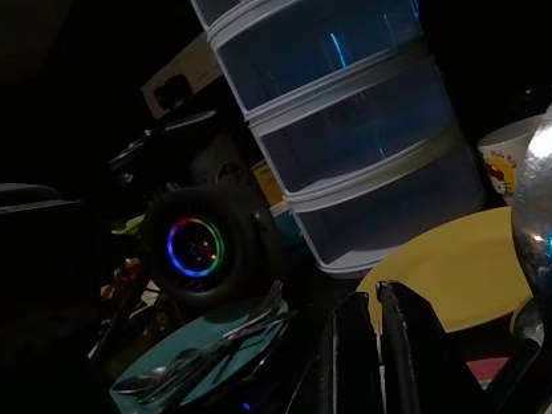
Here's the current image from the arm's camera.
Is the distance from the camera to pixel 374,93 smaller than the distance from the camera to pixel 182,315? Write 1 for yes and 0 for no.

1

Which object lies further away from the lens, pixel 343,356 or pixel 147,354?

pixel 147,354

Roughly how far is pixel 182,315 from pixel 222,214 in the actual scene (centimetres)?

approximately 15.1 centimeters

